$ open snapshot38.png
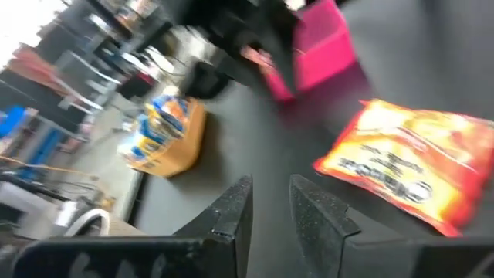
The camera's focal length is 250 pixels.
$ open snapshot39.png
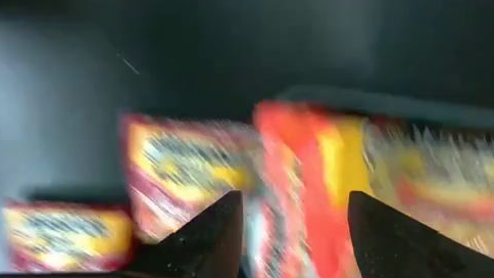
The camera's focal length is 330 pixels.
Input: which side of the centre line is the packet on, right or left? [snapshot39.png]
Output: Left
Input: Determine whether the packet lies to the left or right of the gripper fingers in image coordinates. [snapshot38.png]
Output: Right
